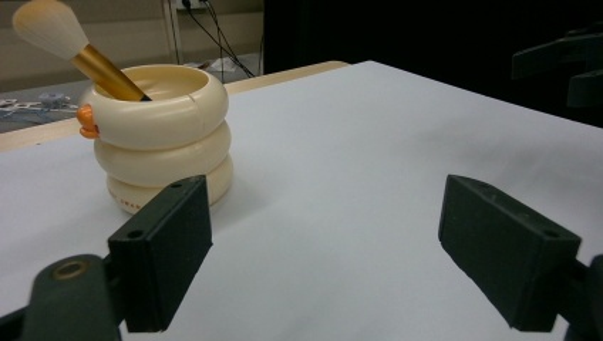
### depth of pixel (525, 51)
Use inches.
11.5

### I want to know how far pixel (287, 208) is from the camera. Use inches.
10.9

### pixel (383, 105) vs pixel (6, 198), which is further away
pixel (383, 105)

### Between pixel (525, 51) and pixel (100, 175), how far is it, in inches?
16.7

